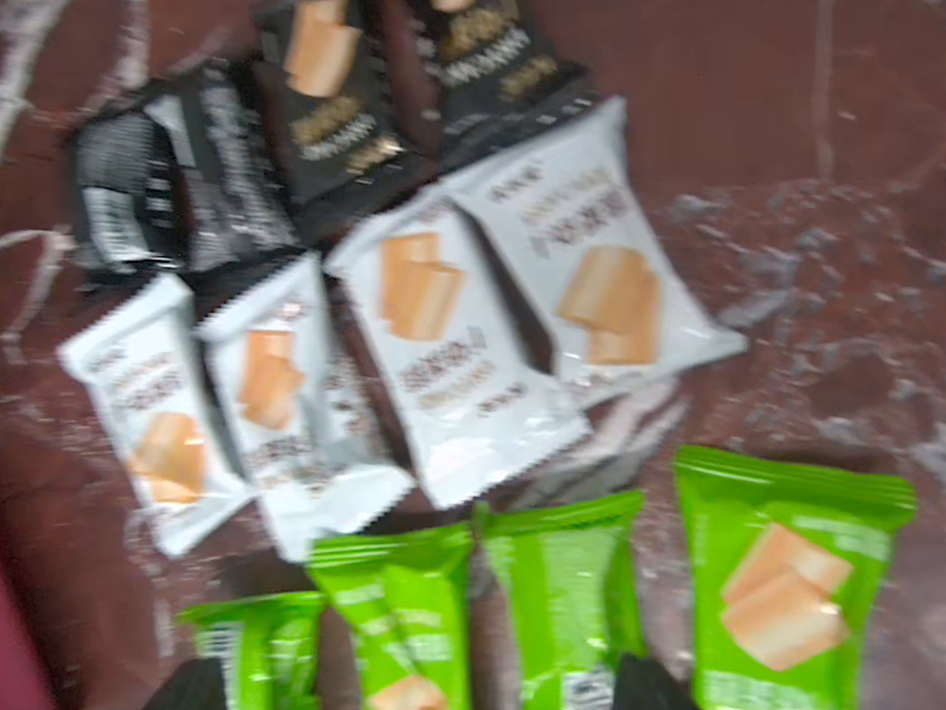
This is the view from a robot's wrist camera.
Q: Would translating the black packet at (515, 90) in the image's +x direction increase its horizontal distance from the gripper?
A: yep
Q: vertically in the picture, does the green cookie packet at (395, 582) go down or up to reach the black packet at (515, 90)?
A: up
